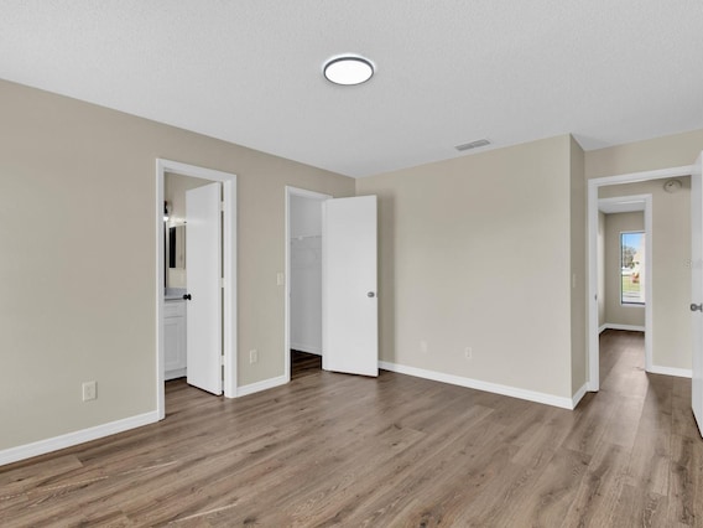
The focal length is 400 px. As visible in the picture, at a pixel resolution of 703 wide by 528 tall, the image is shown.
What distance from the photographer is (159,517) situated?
1.98 meters

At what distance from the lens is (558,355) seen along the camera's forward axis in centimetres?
369

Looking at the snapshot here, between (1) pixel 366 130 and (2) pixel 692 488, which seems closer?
(2) pixel 692 488

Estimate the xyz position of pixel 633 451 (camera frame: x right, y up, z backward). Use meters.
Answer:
(1.89, -1.26, -2.79)

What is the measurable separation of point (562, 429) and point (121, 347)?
3.42 metres

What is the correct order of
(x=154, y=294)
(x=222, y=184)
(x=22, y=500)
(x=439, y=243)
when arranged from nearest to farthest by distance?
(x=22, y=500) → (x=154, y=294) → (x=222, y=184) → (x=439, y=243)

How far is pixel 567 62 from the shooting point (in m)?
2.38

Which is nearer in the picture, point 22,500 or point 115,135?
point 22,500

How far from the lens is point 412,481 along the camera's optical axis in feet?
7.80

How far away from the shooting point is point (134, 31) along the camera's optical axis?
6.51 feet

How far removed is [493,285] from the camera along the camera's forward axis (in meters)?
4.10

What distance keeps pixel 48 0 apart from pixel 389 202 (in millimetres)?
3714

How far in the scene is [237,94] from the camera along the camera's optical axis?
8.97 ft

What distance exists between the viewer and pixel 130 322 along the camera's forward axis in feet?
9.95

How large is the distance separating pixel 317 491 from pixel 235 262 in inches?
87.3

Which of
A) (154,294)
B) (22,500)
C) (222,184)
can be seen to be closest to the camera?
(22,500)

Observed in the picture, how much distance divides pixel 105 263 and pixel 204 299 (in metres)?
1.20

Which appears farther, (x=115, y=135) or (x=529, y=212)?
(x=529, y=212)

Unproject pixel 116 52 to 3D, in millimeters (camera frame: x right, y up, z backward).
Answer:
(-1296, 1164, -2169)

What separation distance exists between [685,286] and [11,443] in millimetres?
6502

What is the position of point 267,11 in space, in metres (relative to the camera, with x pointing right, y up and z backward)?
(-0.39, 1.17, -1.86)

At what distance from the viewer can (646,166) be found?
377 cm

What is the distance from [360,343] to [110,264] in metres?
2.75
